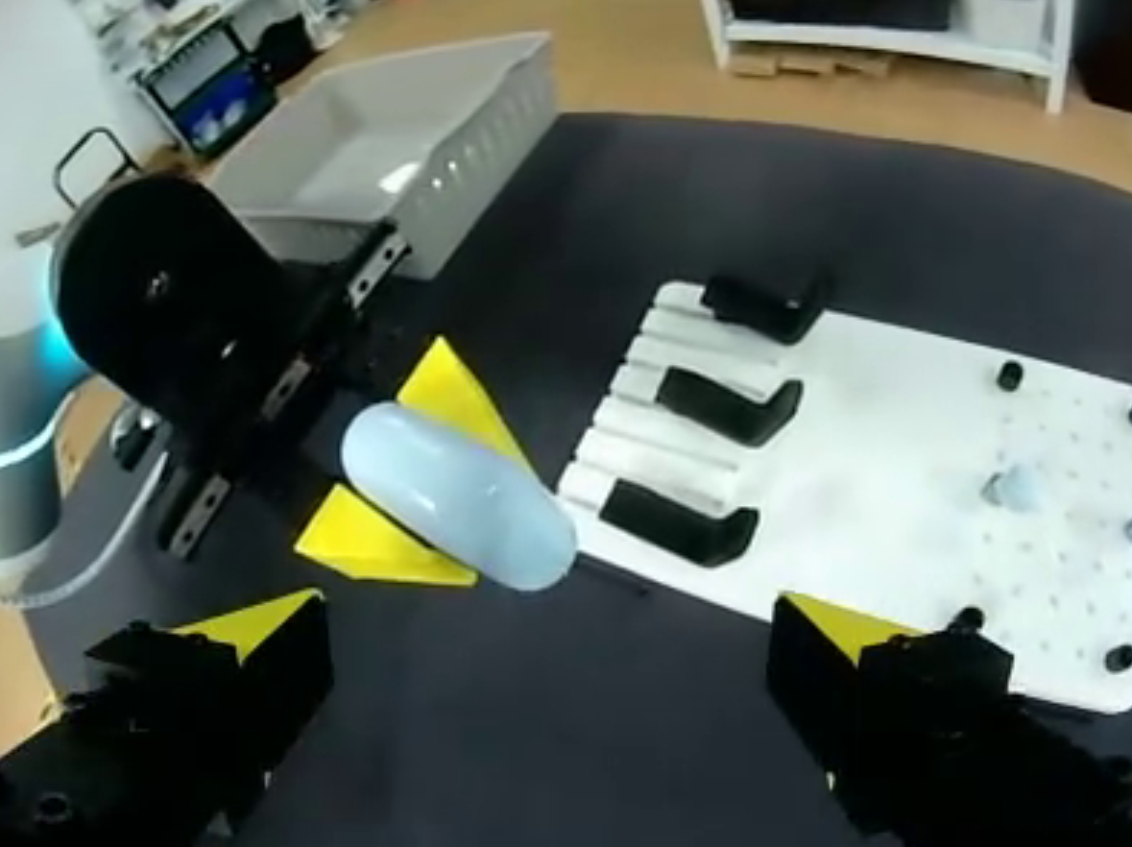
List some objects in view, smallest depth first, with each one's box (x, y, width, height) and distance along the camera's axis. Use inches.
white plastic crate: [213, 35, 343, 244]; 22.3 in
cardboard box: [729, 46, 49, 32]; 68.6 in

